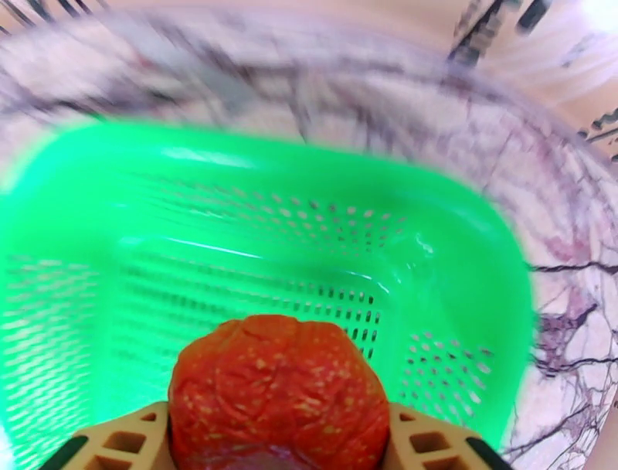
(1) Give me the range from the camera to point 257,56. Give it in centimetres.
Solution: About 20 cm from the camera.
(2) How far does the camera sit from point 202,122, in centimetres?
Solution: The depth is 21 cm.
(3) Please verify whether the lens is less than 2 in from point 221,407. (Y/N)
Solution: N
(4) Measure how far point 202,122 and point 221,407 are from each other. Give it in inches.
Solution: Roughly 7 in.
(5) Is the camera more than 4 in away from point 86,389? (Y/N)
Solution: Y
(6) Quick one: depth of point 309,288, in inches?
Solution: Roughly 8 in from the viewpoint.
